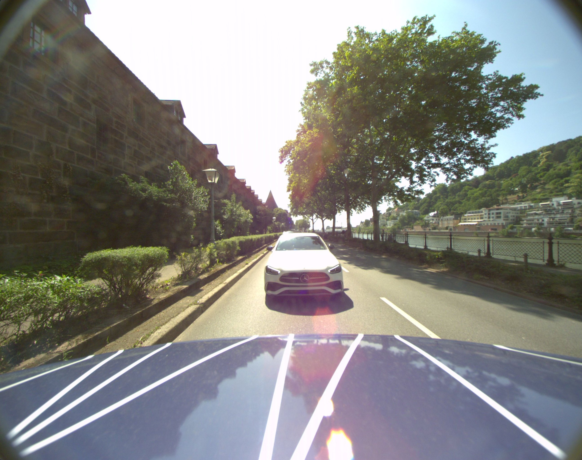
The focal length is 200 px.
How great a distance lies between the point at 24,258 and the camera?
596 cm

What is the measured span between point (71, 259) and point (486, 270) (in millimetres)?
13134

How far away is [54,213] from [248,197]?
1224 inches

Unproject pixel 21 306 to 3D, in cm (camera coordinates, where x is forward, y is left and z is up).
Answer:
(202, 267, -73)

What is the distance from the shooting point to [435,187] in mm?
20111

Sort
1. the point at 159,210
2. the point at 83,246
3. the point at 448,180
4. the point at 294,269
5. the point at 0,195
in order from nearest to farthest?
the point at 294,269, the point at 0,195, the point at 83,246, the point at 159,210, the point at 448,180

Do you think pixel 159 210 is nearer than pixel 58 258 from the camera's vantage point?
No

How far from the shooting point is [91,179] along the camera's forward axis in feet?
25.3

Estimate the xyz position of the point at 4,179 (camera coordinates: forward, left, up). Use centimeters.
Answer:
(552, 777, 143)

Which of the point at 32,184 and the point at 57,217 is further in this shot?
the point at 57,217

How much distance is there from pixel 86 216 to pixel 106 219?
55cm

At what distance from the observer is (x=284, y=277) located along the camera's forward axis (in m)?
4.21

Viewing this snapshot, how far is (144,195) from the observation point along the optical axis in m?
8.25

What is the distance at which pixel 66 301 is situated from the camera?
2408mm

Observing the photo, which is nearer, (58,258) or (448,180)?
(58,258)

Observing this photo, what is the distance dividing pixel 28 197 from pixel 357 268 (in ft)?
37.2

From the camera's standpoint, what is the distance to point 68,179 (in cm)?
707

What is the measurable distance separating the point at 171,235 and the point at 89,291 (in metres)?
7.87

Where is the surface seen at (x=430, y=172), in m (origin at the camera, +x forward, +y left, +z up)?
(19.63, -13.24, 5.76)

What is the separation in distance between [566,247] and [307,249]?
9.67m

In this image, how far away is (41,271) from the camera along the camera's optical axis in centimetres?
542

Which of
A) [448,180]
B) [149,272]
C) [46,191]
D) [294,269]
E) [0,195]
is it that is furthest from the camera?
[448,180]

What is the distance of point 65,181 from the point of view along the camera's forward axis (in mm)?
7016
